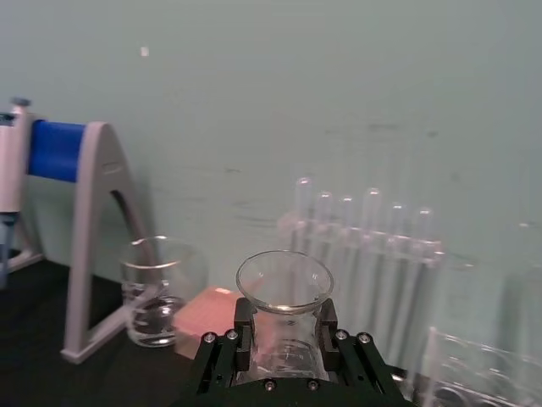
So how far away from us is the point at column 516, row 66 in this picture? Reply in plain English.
The range from the camera to the point at column 516, row 66 is 28.7 centimeters.
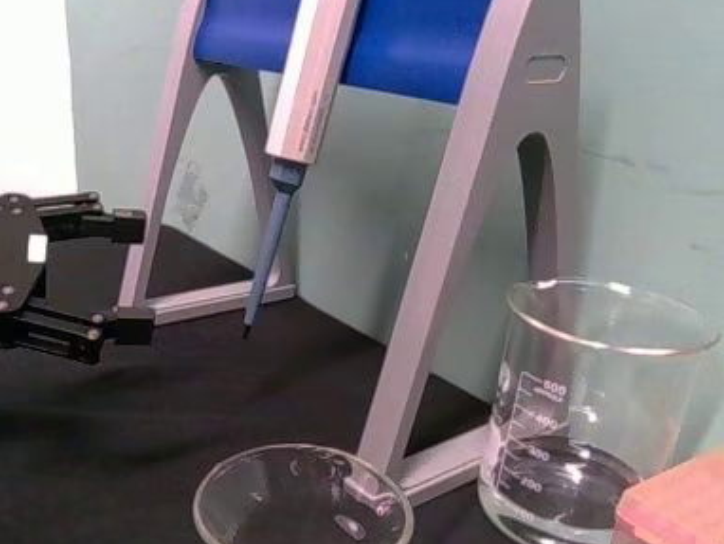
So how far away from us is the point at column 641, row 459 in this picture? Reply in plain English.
The range from the camera to the point at column 641, row 459 is 35.7 centimeters.
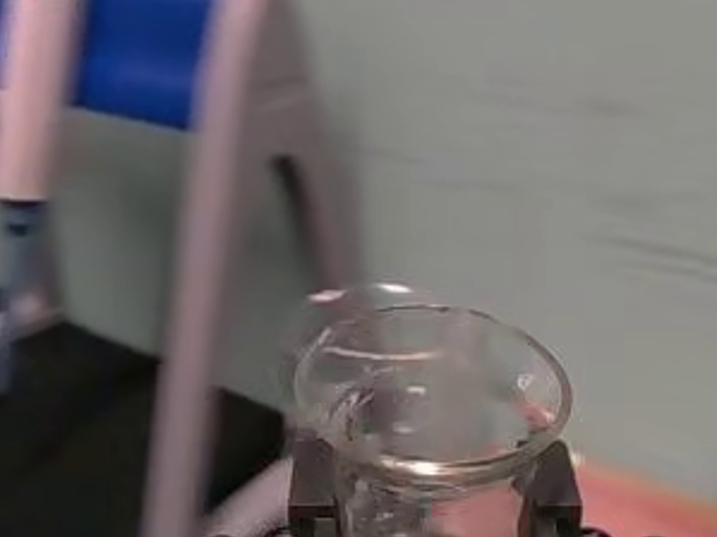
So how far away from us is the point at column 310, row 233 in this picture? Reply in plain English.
The range from the camera to the point at column 310, row 233 is 46.6 centimeters.
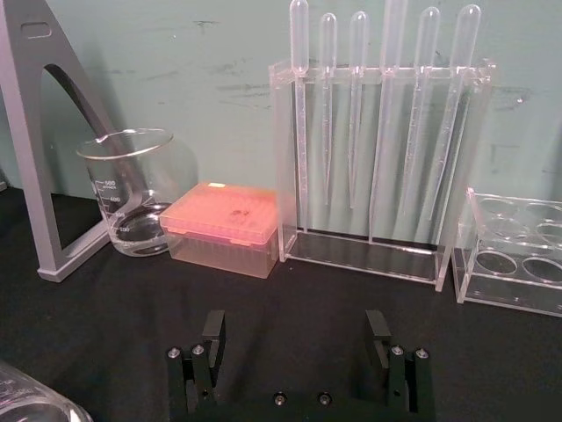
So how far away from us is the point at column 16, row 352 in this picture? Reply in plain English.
The range from the camera to the point at column 16, row 352 is 27.4 centimeters.
